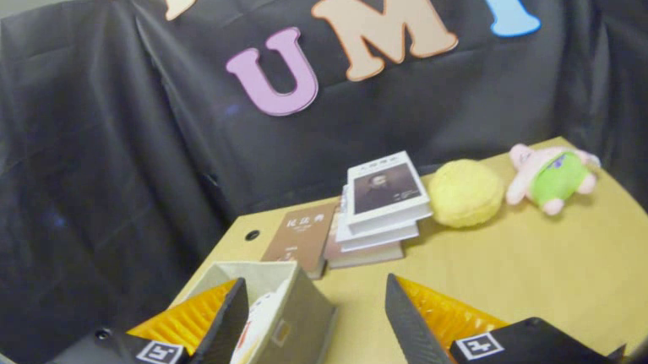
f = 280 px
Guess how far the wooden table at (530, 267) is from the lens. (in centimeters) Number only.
35.2
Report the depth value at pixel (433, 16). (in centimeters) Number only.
59.7
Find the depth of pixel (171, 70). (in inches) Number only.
36.2
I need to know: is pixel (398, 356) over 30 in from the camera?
No
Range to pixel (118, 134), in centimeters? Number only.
77.2
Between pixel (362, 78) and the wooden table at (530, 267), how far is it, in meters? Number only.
0.721
